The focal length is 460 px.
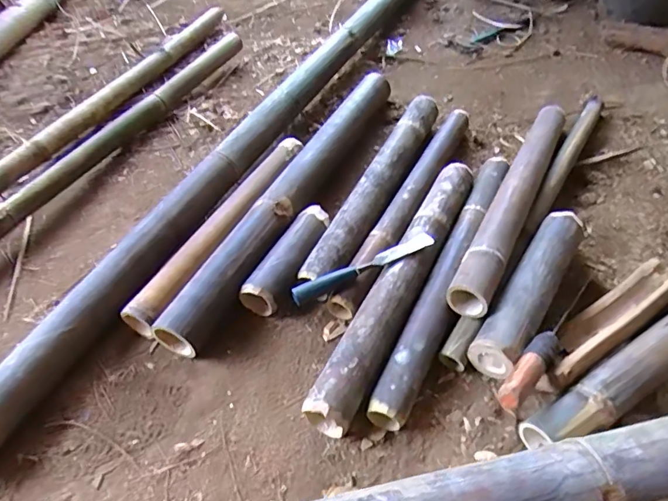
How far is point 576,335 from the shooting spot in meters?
0.645

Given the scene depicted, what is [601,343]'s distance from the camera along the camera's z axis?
0.593m

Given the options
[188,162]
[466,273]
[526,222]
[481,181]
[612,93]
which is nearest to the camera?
[466,273]

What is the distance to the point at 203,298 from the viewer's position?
649 millimetres

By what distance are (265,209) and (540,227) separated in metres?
0.456

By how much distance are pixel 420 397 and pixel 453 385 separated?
1.93 inches

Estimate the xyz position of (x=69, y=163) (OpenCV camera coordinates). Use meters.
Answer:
(-0.516, -0.169, 0.896)

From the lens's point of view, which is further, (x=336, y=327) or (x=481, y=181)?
(x=481, y=181)

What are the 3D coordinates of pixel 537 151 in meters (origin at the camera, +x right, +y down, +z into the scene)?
(0.372, -0.180, 0.840)

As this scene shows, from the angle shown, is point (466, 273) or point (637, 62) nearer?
point (466, 273)

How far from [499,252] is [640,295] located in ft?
0.733

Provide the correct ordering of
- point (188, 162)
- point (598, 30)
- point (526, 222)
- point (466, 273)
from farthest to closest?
point (598, 30), point (188, 162), point (526, 222), point (466, 273)

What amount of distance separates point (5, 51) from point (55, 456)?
1.020 m

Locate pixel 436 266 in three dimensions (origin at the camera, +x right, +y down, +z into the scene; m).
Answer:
(0.159, 0.024, 0.717)

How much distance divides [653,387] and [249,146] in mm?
737

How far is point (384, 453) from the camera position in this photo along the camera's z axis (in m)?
0.567

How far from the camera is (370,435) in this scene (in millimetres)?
580

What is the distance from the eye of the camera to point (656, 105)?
102.9cm

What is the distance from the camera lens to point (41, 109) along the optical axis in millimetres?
1078

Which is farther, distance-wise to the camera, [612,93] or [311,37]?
[311,37]

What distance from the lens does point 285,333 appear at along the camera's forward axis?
26.86 inches

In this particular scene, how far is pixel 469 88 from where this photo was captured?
1.123 metres

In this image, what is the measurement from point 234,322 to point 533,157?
1.957ft
